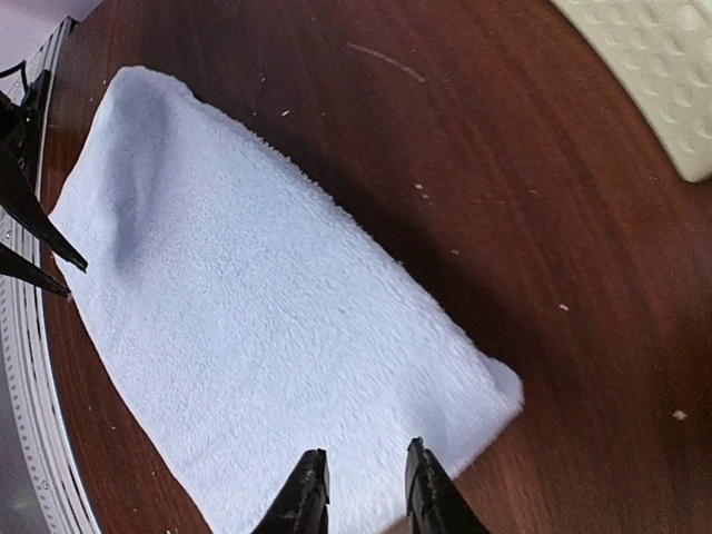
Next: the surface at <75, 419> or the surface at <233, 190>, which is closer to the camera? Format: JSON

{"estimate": "surface at <233, 190>"}

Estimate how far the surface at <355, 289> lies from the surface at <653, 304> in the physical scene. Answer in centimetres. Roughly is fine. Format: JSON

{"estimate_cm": 13}

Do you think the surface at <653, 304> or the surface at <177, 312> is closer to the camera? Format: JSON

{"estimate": "surface at <653, 304>"}

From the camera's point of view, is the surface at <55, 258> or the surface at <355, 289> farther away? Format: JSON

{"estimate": "surface at <55, 258>"}

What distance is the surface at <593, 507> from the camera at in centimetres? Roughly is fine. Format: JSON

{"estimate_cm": 12}

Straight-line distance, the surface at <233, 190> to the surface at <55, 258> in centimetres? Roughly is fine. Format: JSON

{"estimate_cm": 23}

